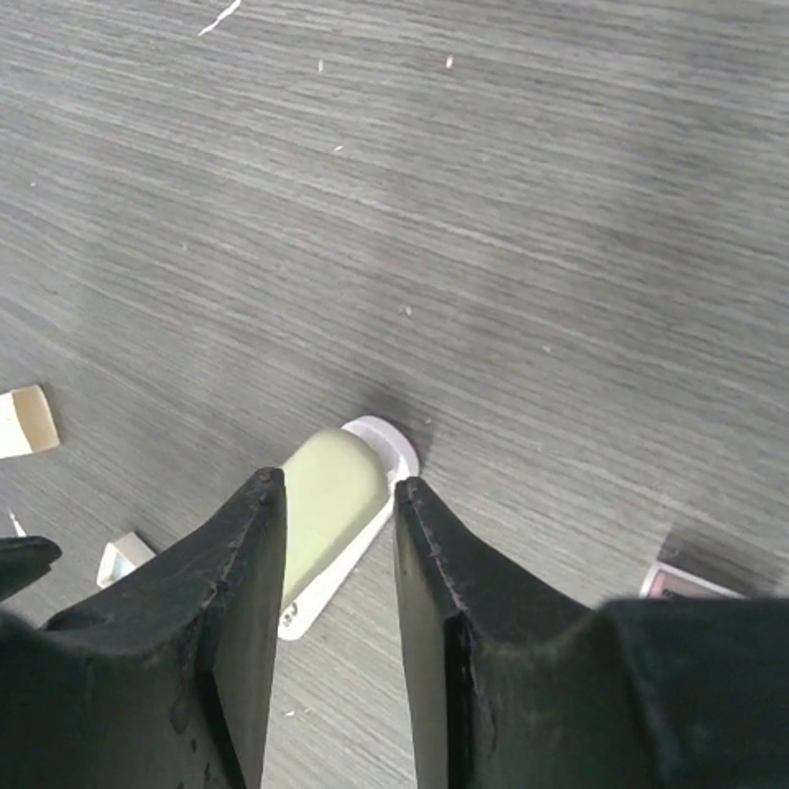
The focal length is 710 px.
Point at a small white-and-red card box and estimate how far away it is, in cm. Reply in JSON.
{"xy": [9, 424], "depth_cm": 33.6}
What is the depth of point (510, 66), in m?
0.184
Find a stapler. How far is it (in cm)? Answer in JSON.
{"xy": [334, 502], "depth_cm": 20.8}
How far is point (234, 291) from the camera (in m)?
0.257
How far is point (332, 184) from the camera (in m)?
0.222
